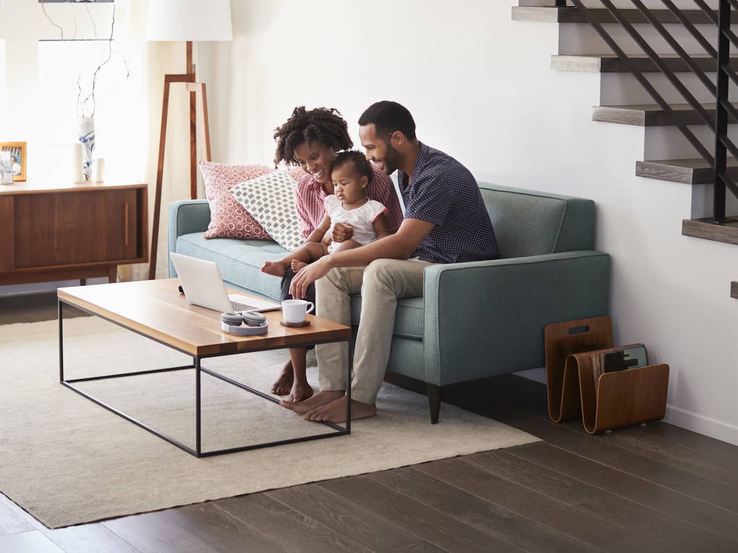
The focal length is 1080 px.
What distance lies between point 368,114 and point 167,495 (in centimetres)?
156

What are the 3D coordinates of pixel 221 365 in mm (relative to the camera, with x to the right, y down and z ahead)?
(-590, 357, 4296)

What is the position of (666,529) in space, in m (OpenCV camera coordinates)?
(0.76, 0.65, 2.77)

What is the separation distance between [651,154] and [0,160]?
330 centimetres

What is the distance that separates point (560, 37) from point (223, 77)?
8.43ft

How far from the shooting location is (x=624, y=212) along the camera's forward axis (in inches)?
151

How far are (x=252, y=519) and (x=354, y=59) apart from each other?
2906 mm

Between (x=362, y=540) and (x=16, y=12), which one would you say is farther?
(x=16, y=12)

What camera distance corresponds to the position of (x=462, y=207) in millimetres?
3753

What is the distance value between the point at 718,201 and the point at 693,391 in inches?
25.4

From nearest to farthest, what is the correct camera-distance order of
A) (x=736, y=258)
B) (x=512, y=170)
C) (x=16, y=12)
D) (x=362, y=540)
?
(x=362, y=540)
(x=736, y=258)
(x=512, y=170)
(x=16, y=12)

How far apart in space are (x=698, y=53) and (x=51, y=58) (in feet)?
11.1

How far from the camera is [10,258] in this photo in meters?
5.22

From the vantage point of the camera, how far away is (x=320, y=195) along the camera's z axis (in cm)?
418

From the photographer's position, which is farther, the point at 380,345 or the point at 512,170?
the point at 512,170

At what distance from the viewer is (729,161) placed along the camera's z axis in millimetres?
3995

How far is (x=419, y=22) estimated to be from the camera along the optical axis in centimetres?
471

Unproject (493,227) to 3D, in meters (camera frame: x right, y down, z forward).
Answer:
(0.47, -0.19, 4.07)

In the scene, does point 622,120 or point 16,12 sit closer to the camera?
point 622,120

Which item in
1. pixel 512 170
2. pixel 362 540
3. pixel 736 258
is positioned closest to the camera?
pixel 362 540

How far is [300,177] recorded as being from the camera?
4.56 m

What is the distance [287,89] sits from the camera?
562 centimetres

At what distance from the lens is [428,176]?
12.1ft
